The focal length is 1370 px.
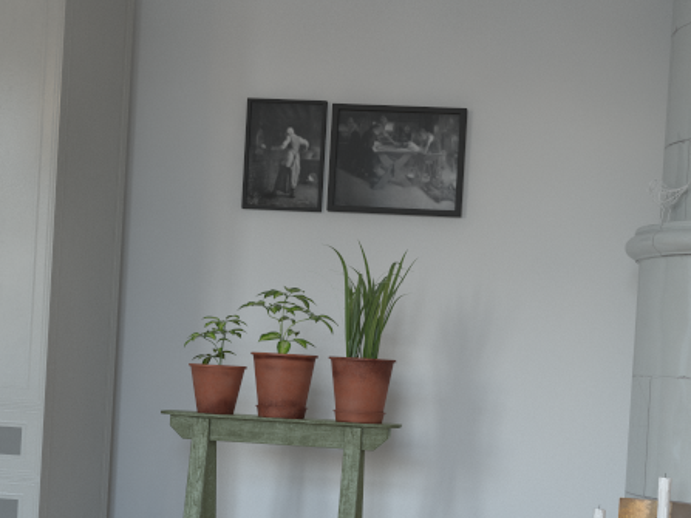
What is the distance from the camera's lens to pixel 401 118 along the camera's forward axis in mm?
4272

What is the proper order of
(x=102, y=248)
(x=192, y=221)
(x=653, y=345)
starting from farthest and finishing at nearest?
(x=192, y=221)
(x=102, y=248)
(x=653, y=345)

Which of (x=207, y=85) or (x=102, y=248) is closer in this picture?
(x=102, y=248)

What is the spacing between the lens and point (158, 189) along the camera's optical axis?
14.3 feet

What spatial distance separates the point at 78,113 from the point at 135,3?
74 cm

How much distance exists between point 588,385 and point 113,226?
152 centimetres

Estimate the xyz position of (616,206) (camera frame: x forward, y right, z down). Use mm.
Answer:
(4187, 822, -158)

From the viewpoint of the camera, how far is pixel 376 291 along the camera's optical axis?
374 centimetres

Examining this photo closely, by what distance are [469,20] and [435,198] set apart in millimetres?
554

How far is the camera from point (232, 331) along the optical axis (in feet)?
12.6

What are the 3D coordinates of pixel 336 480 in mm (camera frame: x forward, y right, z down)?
(4221, -29, 687)

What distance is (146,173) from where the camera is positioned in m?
4.38

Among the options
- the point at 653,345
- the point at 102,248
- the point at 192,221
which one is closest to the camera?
the point at 653,345

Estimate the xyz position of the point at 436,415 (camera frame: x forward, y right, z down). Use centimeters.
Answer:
(420, 28, 48)

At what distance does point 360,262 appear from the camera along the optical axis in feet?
14.0

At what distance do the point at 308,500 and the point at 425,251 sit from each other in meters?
0.85

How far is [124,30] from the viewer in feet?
13.8

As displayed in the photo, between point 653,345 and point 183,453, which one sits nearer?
point 653,345

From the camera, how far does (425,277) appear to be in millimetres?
4238

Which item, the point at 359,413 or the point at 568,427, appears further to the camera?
the point at 568,427

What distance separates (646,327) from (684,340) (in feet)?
0.53

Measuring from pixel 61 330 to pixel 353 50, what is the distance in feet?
4.27

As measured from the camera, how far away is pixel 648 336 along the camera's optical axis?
359cm
